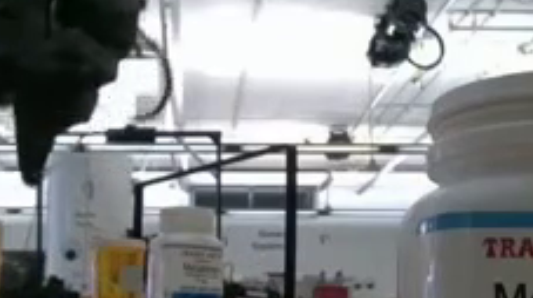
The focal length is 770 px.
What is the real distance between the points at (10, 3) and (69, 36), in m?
0.089
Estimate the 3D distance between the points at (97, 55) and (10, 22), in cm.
8.8
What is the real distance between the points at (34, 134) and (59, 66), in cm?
5.2
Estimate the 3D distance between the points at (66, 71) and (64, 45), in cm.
3.4
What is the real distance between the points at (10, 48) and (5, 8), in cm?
3.3
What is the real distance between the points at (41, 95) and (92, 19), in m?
0.116
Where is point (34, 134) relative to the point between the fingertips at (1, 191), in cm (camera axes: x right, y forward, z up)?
2.9, -2.3, 3.8
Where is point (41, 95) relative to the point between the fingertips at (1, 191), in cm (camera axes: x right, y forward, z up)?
3.2, -1.2, 6.9
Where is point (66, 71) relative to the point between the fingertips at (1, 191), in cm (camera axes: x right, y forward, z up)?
5.2, -2.0, 8.4
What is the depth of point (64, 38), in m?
0.518
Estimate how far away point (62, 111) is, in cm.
56.2
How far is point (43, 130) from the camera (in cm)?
55.3
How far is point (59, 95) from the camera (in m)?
0.558
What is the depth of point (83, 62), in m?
0.532
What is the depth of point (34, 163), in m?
0.548
